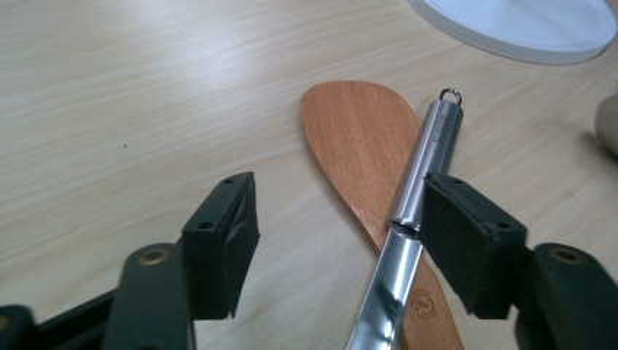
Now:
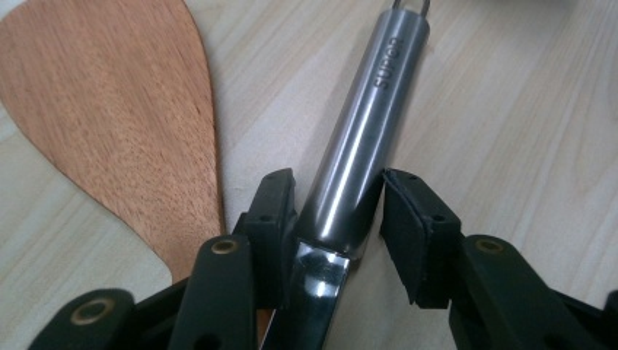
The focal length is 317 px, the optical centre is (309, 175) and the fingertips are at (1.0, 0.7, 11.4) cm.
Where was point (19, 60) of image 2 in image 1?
[316, 110]
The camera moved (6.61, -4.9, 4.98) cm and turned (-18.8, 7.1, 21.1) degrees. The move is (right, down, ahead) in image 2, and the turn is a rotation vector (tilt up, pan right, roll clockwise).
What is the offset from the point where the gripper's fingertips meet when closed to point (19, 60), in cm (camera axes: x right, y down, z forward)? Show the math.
Match in image 1: (316, 110)
Lens distortion: small
With the camera's turn undone = (316, 110) rotated by (18.8, -7.1, -21.1) degrees = (227, 0)
Disparity in x = 227 - 19 = 208 px
Pixels from centre = 227 - 309 = -82 px
Depth = (focal length * move right - pixels from centre * move ahead) / disparity = (317 * 6.61 - (-82) * 4.98) / 208 = (2095.37 - (-408.36)) / 208 = 2503.73 / 208 = 12.0 cm
Right of the camera = (x - centre x) * depth / focal length = (19 - 309) * 12.0 / 317 = -11.0 cm
Down from the camera = (y - centre y) * depth / focal length = (60 - 175) * 12.0 / 317 = -4.4 cm
Offset = (right, down, depth) - fingertips = (-11.0, -4.4, 12.0) - (1.0, 0.7, 11.4) = (-12.0, -5.1, 0.6) cm
Between the fingers? no
